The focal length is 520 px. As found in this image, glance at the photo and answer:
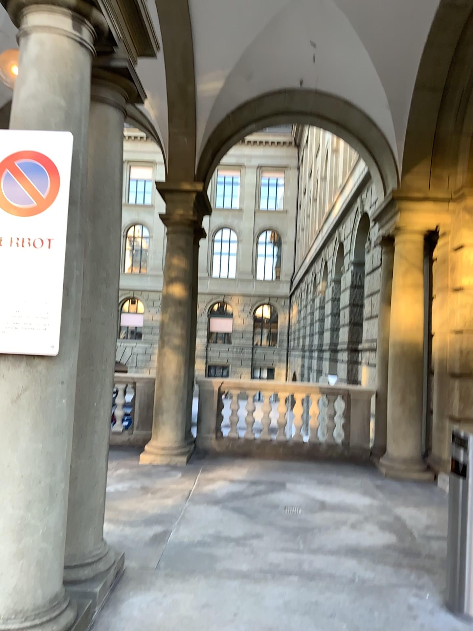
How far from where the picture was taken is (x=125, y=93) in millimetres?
3275

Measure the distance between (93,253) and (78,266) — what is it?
0.17 m

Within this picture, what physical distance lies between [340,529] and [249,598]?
1540 millimetres

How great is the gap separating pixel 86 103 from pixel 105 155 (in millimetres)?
579

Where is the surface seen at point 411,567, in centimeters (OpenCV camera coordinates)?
(119, 174, 354)

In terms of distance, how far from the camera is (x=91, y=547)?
3094mm

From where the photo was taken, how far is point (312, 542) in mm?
3926

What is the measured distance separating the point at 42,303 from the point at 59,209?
1.41 feet

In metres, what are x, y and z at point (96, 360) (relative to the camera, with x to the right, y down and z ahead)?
(-0.81, 0.30, 3.06)

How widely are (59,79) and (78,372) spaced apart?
1.54 metres

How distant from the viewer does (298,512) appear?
4660mm

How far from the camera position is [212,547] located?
3744 mm

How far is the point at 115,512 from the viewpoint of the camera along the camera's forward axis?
14.4 ft

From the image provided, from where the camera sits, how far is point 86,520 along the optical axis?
3059mm

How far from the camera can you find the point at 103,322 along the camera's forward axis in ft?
10.1

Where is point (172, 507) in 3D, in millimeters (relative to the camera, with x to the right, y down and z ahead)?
(-558, 1760, 4633)

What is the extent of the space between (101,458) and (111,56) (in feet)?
7.60

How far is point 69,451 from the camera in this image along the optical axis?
8.48ft
